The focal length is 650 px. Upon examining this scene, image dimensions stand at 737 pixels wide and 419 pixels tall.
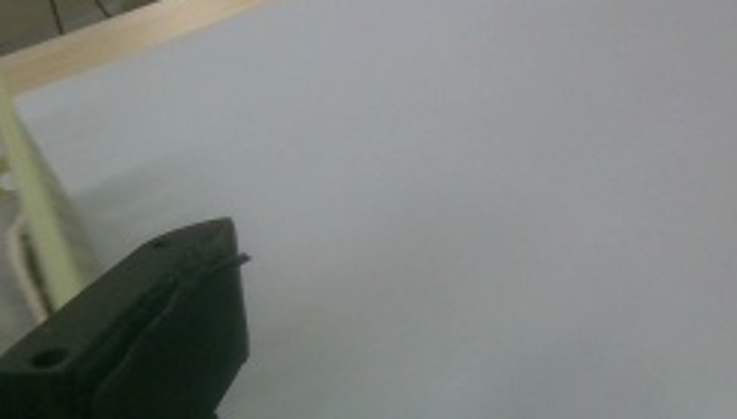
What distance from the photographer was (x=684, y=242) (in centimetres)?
23.0

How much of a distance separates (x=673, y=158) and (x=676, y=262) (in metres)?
0.058

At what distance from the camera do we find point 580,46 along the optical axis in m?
0.329

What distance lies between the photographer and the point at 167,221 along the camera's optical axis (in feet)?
0.939

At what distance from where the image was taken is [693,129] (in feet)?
0.891

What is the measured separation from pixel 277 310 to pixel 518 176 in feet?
0.367

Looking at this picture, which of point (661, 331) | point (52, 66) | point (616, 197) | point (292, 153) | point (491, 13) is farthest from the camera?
point (52, 66)

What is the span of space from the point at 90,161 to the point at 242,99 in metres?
0.076

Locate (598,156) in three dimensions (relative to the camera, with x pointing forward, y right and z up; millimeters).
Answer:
(270, 100, 23)

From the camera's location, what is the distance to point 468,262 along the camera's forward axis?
0.242m

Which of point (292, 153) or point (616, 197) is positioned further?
point (292, 153)

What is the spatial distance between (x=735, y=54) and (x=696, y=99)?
46 mm

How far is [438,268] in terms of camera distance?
24.2 cm

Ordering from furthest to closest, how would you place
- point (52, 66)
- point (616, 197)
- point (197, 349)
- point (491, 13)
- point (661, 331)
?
point (52, 66) > point (491, 13) > point (616, 197) > point (661, 331) > point (197, 349)

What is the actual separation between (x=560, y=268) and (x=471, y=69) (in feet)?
0.446

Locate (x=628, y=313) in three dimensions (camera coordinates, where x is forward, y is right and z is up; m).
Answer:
(0.214, 0.090, -0.036)

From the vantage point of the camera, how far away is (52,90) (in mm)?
375

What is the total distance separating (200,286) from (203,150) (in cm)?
24.1

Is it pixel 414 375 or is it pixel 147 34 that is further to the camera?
pixel 147 34

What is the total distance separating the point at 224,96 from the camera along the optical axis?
0.346 m

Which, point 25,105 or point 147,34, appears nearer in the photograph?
point 25,105

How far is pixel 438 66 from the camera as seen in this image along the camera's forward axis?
335 millimetres

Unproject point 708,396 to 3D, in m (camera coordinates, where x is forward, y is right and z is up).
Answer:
(0.188, 0.106, -0.059)
